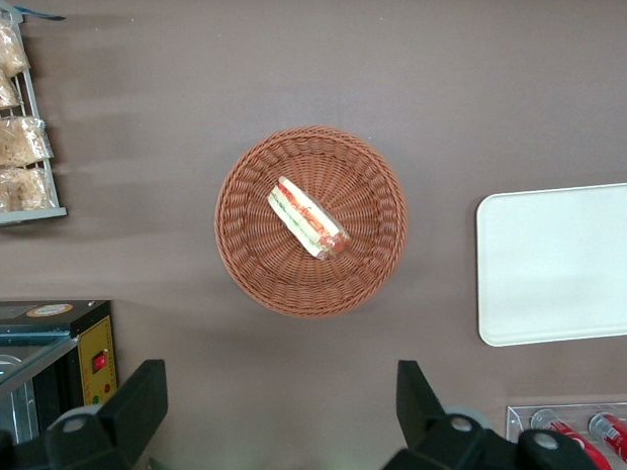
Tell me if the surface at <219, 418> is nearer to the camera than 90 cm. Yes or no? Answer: yes
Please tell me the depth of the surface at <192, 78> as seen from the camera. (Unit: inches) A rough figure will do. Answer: 23 in
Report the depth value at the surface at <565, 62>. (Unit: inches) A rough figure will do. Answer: 23 in
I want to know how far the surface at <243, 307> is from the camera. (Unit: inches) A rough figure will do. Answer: 25 in
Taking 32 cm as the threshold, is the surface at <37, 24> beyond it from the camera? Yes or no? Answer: yes
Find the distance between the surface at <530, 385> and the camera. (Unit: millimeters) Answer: 667 mm
